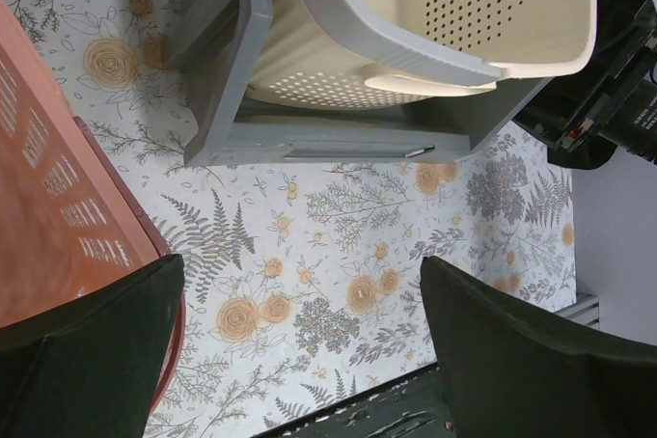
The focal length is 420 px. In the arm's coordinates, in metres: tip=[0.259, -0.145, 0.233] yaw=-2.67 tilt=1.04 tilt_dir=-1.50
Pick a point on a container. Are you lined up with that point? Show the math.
Container: at (332, 134)
Spot straight below the gripper: (153, 244)
Offset right in the image ≈ 0.117 m
Offset up in the image ≈ 0.089 m
Image right, in the arm's axes = (cos(yaw), sin(yaw)) = (cos(-2.67), sin(-2.67)) = (-0.891, -0.454)
Image up, in the arm's axes = (-sin(yaw), cos(yaw)) = (0.454, -0.891)
Move = offset right × image right + offset up × image up = 0.117 × (-0.891, -0.454) + 0.089 × (0.454, -0.891) = (-0.064, -0.132) m
Goal = tip + move = (0.259, -0.145) + (-0.064, -0.132) = (0.195, -0.277) m
Distance to move = √((-0.064)² + (-0.132)²) = 0.147 m
Lined up (within 0.02 m)? 0.147 ≥ 0.02, so no
